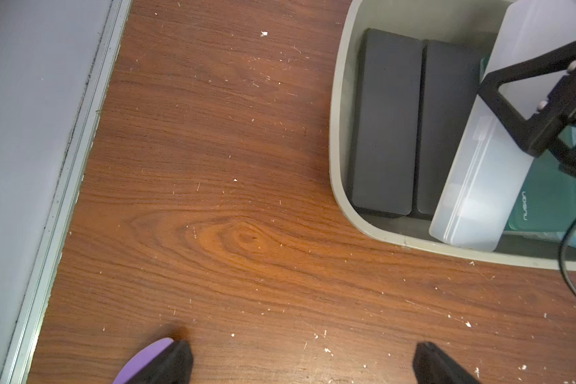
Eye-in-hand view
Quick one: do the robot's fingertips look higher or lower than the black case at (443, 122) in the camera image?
The robot's fingertips are lower in the camera image.
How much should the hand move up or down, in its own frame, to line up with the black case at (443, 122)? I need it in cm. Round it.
It's 6 centimeters up in the gripper's frame.
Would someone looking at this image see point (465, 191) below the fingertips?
No.
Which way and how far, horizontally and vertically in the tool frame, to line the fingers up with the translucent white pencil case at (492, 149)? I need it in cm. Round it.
Move 16 centimeters right and 5 centimeters up.
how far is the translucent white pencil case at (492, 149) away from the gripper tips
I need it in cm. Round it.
21 centimeters, roughly.
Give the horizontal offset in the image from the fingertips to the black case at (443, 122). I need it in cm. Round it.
Just about 16 centimeters right.
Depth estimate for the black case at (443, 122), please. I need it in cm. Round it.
Roughly 26 centimeters.
